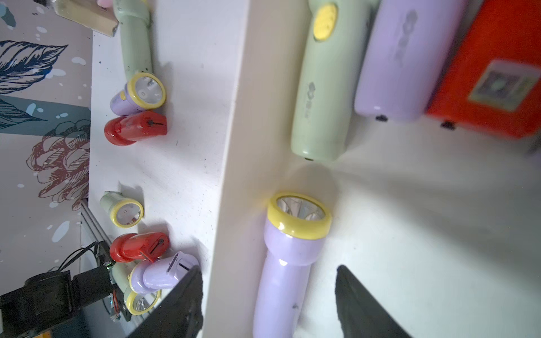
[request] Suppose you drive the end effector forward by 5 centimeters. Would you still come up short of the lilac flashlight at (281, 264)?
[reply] No.
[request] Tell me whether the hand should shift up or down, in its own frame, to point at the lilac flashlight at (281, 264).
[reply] Down.
